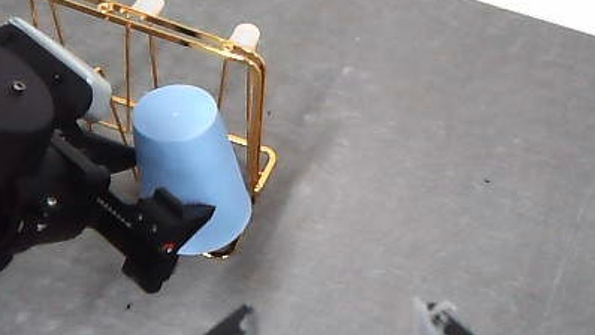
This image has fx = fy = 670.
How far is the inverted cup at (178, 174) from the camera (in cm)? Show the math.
Actual size ≈ 6.9 cm
Edges: (140, 189), (235, 153)
Size in pixels = √((235 − 140)² + (189 − 153)²) = 102 px
Depth = focal length × actual size ÷ size in pixels = 670 × 6.9 ÷ 102 = 45.3 cm
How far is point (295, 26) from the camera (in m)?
0.737
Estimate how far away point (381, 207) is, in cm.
61.0
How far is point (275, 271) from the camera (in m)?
0.551
